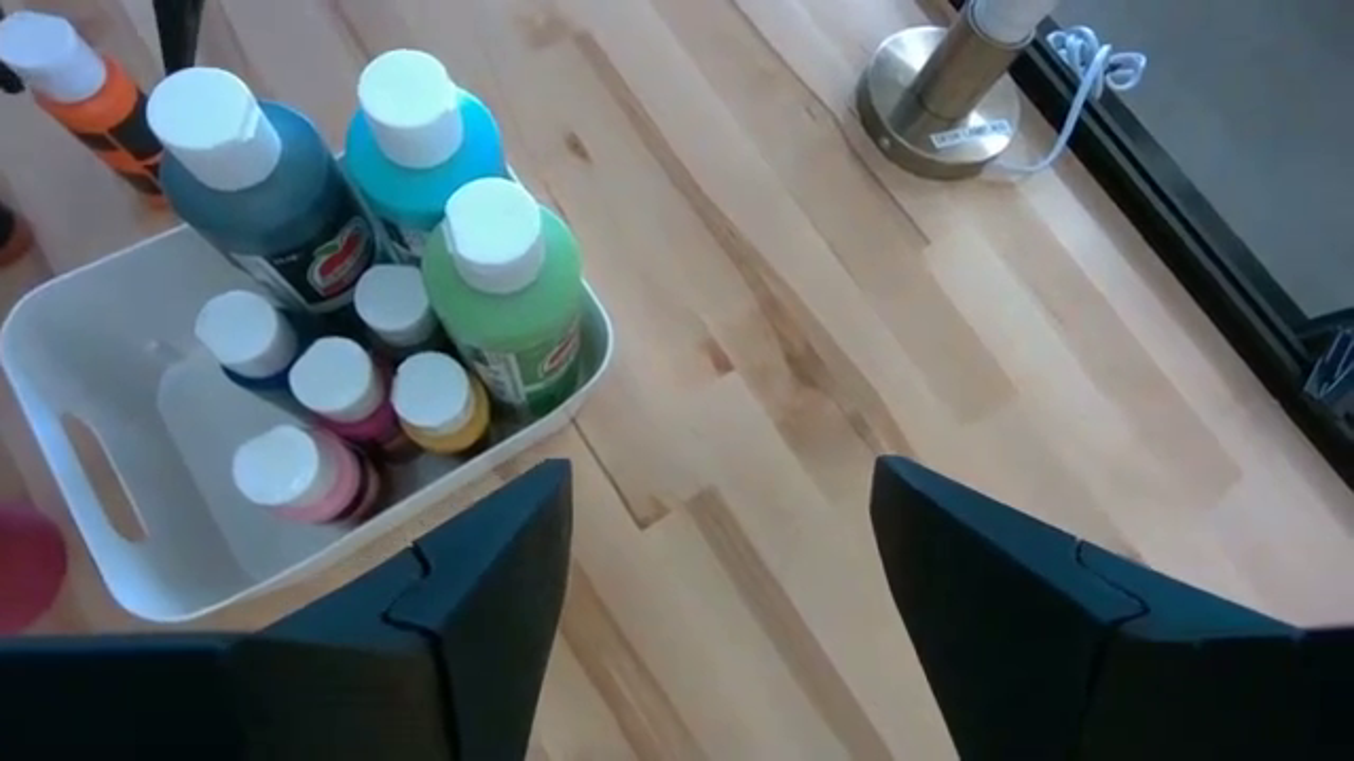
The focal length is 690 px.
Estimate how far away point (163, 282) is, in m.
0.28
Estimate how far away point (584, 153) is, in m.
0.39
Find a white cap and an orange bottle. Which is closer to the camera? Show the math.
White cap: at (208, 123), depth ≈ 18.8 cm
Orange bottle: at (81, 85), depth ≈ 27.1 cm
Depths: 18.8 < 27.1
Closer: white cap
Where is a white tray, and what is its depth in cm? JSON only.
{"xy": [115, 377], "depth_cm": 29.2}
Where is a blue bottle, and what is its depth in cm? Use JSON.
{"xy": [426, 144], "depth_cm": 20.5}
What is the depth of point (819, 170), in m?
0.41
